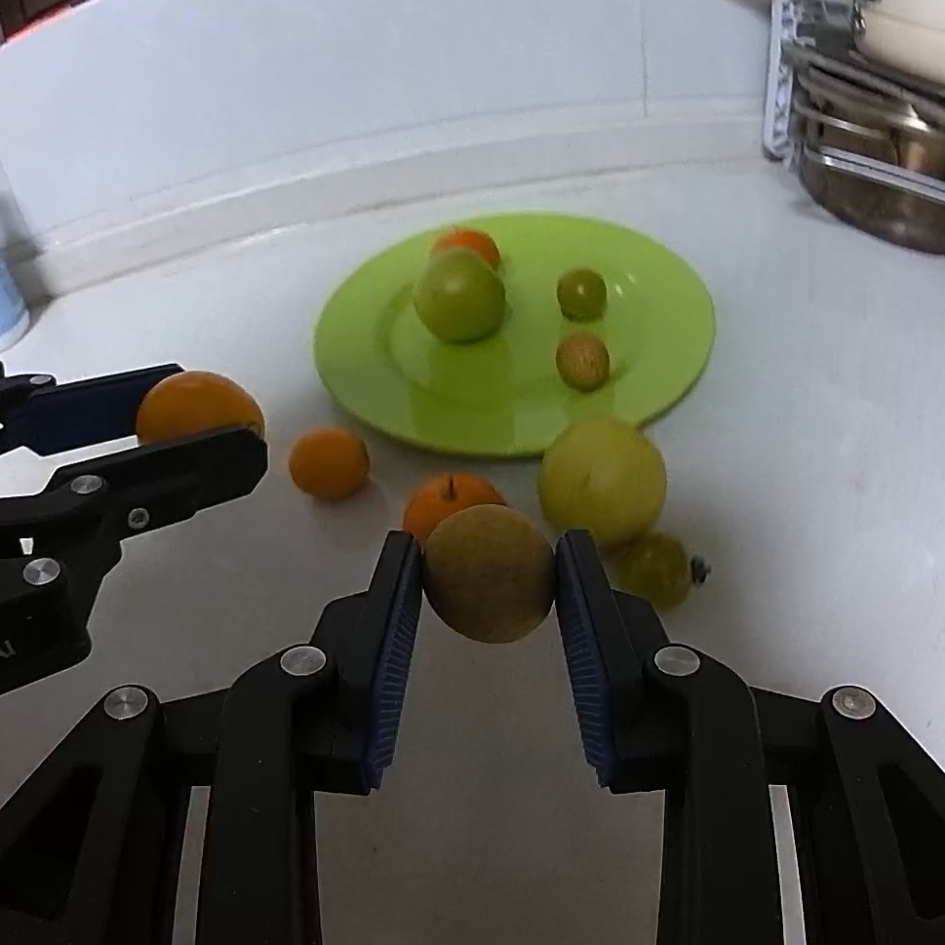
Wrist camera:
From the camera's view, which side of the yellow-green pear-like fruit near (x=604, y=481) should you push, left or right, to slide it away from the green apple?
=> left
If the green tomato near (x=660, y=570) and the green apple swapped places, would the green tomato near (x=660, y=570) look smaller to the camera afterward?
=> yes
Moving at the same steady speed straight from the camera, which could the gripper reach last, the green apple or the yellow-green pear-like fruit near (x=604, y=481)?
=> the green apple
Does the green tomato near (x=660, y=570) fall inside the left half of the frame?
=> no
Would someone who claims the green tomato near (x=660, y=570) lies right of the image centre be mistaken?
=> no
